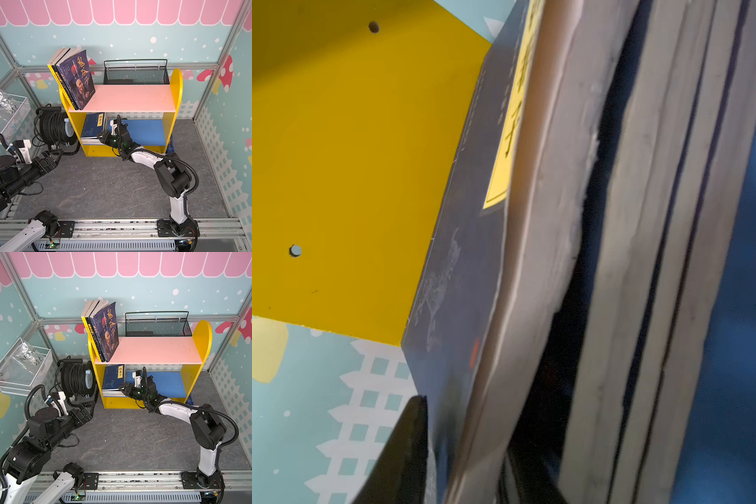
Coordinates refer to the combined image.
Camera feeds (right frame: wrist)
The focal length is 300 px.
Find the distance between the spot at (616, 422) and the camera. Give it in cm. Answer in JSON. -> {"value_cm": 9.1}
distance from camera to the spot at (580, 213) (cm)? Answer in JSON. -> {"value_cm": 8.1}
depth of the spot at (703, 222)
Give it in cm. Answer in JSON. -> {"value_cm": 10.5}
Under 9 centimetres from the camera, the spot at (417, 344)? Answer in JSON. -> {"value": false}
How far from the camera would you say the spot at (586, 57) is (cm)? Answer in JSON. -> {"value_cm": 7.6}
